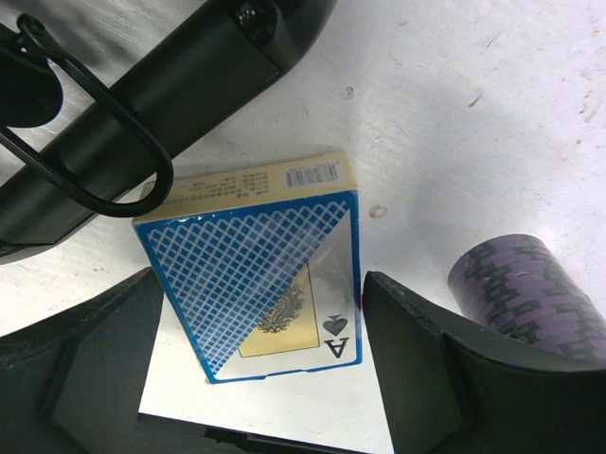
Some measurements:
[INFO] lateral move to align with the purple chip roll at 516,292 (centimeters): right by 8.7
